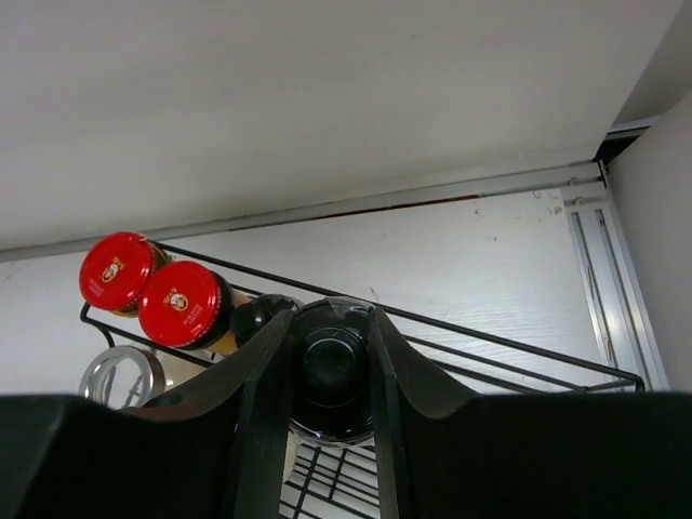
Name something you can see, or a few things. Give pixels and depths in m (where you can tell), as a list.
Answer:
- red-lidded jars (182,303): 0.316 m
- black-capped bottle (257,317)

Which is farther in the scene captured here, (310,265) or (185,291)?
(310,265)

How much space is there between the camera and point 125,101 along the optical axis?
0.437m

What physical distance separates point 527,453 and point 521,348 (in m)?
0.521

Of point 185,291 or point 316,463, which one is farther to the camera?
point 316,463

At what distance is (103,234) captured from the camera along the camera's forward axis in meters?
0.716

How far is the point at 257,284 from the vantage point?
0.618 metres

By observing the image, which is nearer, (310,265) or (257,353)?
(257,353)

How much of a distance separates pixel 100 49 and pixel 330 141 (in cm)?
24.8

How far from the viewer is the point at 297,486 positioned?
1.680ft

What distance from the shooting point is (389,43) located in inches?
15.25

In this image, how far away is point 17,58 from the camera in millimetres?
383

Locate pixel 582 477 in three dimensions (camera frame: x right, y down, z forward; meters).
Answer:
(0.017, 0.015, 0.030)

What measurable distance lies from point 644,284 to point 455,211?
0.248 metres

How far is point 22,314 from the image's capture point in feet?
2.274

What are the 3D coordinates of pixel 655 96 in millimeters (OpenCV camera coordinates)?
(363, -196, 498)

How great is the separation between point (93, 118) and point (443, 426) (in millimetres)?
532

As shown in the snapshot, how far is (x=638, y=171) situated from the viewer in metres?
0.548
